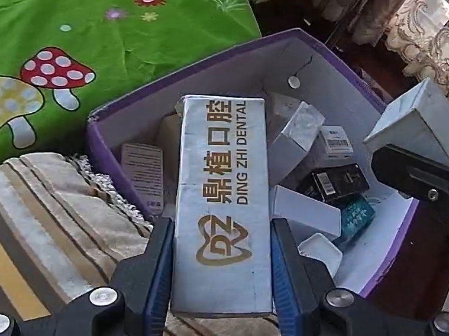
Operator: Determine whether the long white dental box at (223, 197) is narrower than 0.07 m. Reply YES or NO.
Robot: YES
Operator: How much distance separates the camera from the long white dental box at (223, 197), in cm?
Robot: approximately 11.7 cm
